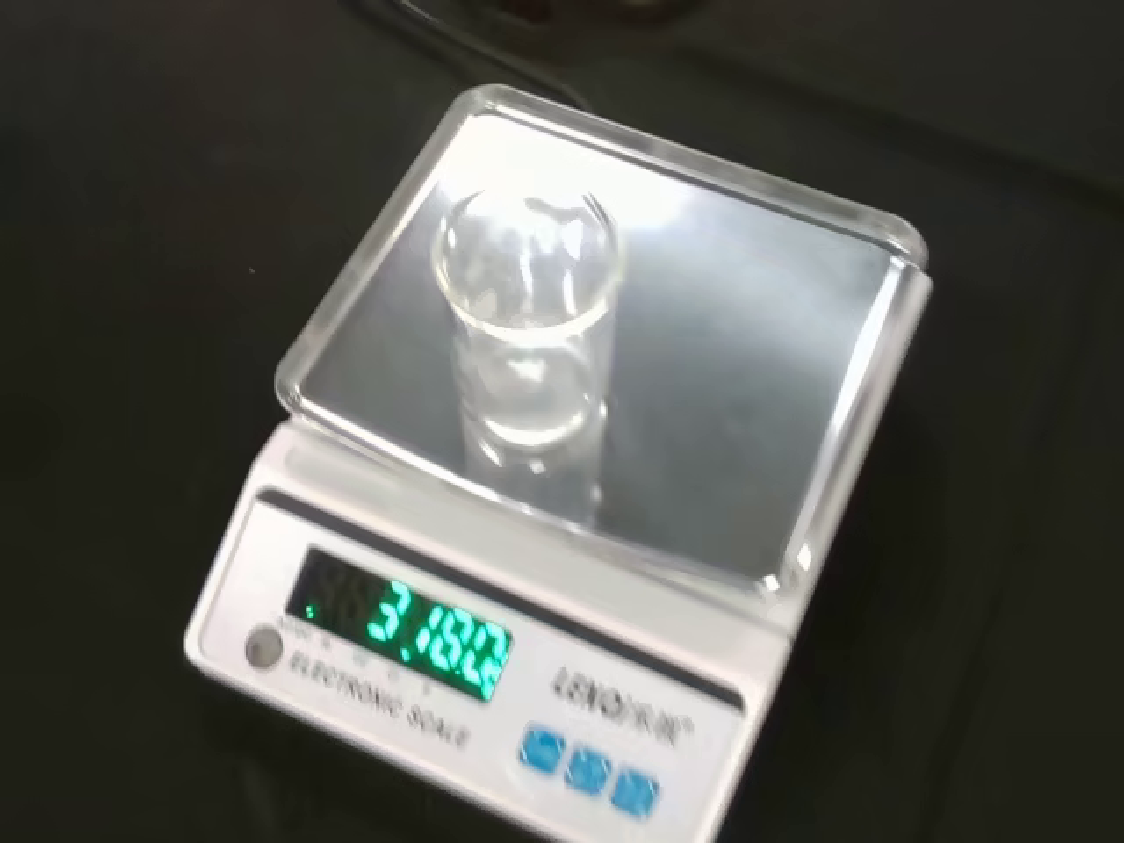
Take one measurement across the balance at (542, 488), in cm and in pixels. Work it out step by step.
Actual size ≈ 24.6 cm
Endpoints: (430, 781), (674, 147)
Size in the image = √((674 − 430)² + (781 − 147)²) = 679 px
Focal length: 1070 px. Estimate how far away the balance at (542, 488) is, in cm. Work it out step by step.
Distance = focal length × actual size ÷ size in the image = 1070 × 24.6 ÷ 679 = 38.8 cm
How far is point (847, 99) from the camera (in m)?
0.52
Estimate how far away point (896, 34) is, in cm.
53.8
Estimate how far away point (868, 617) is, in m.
0.40
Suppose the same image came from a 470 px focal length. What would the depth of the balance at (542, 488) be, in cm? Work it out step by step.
Distance = focal length × actual size ÷ size in the image = 470 × 24.6 ÷ 679 = 17.0 cm
